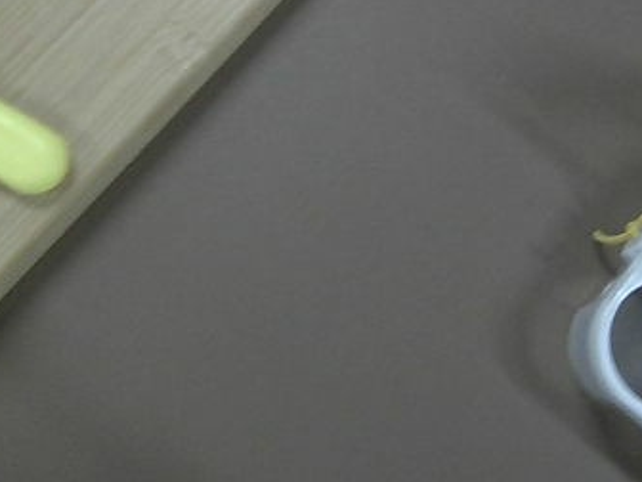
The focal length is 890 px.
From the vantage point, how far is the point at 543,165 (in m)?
0.31

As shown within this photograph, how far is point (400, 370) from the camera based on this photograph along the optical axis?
0.30 metres

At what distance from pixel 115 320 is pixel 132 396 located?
0.03 meters

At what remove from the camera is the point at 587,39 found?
1.050ft

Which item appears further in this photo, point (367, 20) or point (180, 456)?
point (367, 20)

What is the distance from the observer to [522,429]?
0.985 feet

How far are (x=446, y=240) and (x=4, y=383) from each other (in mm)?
154

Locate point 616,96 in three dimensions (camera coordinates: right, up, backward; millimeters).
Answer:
(109, 53, -317)

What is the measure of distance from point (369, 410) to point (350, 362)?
1.7 centimetres

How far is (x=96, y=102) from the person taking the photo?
0.983 feet

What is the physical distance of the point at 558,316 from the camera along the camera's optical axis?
1.002 ft

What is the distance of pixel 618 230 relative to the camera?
0.31 metres

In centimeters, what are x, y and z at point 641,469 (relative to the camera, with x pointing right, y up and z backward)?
(10.8, -7.7, -29.8)

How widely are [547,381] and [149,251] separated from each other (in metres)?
0.14

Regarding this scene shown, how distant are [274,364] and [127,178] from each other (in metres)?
0.08

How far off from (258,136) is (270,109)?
11 millimetres

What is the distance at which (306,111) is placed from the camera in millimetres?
317

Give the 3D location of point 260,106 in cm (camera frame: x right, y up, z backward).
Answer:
(-2.1, 4.8, -31.7)

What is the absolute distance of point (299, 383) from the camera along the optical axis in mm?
304
